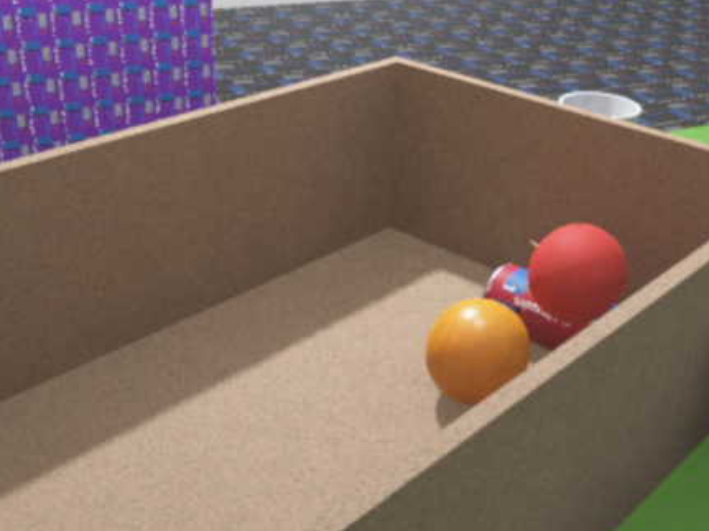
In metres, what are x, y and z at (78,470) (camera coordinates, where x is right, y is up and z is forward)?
(-0.178, -0.133, 0.650)

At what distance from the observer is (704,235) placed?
76.7cm

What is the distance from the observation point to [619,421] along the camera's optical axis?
1.808ft

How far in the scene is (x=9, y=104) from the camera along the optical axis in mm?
2210

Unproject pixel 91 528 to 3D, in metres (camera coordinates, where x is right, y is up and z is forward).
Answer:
(-0.158, -0.158, 0.602)

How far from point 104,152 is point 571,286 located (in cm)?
34.1

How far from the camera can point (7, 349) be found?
0.706m

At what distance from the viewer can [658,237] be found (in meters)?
0.795

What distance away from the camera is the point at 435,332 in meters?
0.704

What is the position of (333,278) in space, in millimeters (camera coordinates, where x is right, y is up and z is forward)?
(-19, -12, 898)

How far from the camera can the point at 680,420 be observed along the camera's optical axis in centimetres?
63.9

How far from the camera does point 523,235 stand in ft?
2.912

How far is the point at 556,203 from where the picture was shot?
85.2 centimetres
